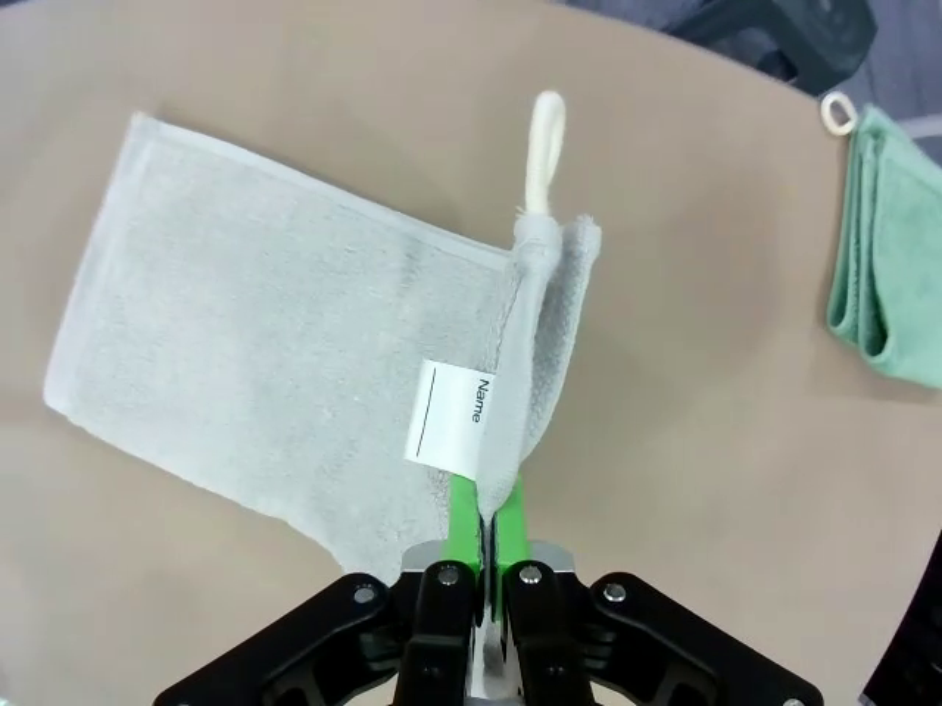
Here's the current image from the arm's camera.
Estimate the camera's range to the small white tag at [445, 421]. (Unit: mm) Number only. 140
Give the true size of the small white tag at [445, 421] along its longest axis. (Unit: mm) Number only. 28
